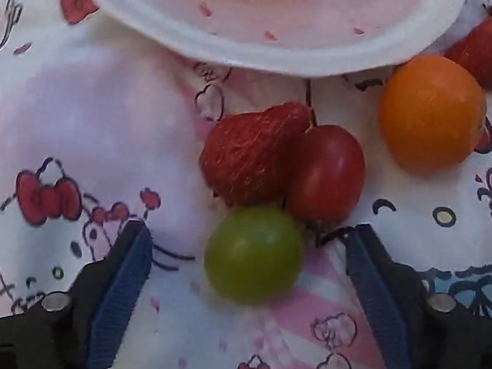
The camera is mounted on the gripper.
- Does the green grape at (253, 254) come in narrower than 4.5 centimetres?
- Yes
- Up or down: where is the green grape in the image relative to the plate at (336, 20)?
- Down
- Hey, the place where the plate at (336, 20) is: how would the orange at (432, 111) have to move to get there, in the camera's left/right, up/down and forward/back?
- Left by 2.3 centimetres, up by 4.2 centimetres and forward by 4.1 centimetres
